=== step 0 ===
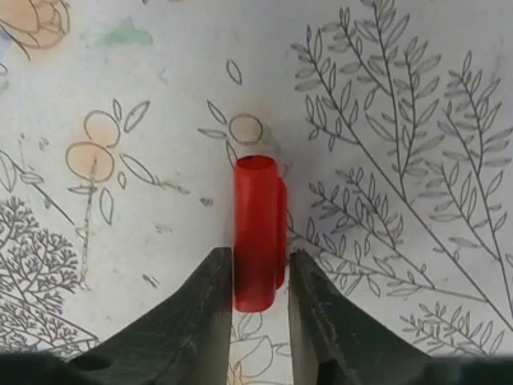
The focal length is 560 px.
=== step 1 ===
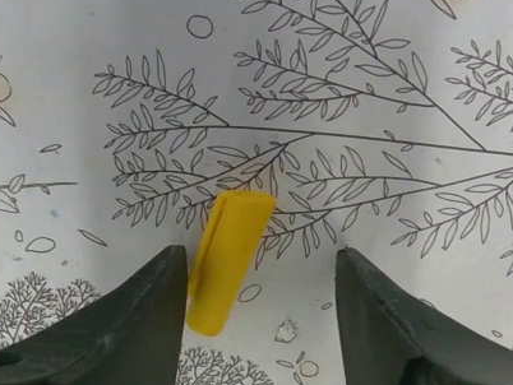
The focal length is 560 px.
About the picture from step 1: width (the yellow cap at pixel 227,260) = 0.6 inches
